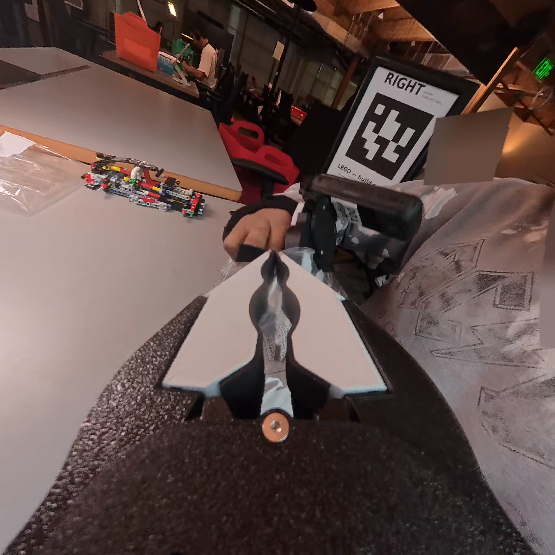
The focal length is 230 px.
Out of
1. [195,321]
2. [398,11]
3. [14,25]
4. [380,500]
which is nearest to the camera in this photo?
[380,500]

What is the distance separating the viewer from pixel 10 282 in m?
0.28

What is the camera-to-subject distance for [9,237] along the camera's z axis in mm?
321

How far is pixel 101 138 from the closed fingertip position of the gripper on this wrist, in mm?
701

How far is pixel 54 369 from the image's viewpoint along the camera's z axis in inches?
9.14

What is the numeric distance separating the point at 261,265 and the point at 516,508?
0.29 meters

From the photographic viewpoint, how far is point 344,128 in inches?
25.03

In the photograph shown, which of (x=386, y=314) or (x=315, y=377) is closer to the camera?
(x=315, y=377)

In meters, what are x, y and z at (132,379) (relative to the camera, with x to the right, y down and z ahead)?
(-0.040, 0.028, 0.065)

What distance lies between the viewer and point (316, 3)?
16.320ft

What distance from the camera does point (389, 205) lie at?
196 mm

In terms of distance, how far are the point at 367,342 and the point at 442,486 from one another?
38 mm

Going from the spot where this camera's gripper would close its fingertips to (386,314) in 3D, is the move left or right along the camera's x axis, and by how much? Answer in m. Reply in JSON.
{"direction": "right", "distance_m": 0.158}

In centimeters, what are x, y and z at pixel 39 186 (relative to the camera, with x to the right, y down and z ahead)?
(-41.1, -15.8, 40.3)

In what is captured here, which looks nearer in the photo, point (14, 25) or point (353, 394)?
point (353, 394)

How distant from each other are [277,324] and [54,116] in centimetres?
79.3

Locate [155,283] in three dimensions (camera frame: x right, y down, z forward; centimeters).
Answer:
(-18.8, 1.0, 35.8)

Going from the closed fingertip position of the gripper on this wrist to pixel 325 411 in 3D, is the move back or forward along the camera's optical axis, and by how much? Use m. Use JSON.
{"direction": "back", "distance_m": 0.095}

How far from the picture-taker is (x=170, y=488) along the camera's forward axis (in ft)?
0.14

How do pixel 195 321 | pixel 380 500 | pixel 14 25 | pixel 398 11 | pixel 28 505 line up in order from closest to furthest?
pixel 380 500, pixel 195 321, pixel 28 505, pixel 14 25, pixel 398 11

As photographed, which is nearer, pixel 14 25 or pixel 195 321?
pixel 195 321

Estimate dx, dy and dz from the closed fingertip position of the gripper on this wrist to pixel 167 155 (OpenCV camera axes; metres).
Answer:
(-0.313, -0.331, 0.509)

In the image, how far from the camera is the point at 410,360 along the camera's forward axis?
7.2cm

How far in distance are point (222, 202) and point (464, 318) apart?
592mm

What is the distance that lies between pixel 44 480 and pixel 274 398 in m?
0.21

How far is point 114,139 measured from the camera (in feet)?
1.99

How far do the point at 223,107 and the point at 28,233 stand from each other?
282.4cm
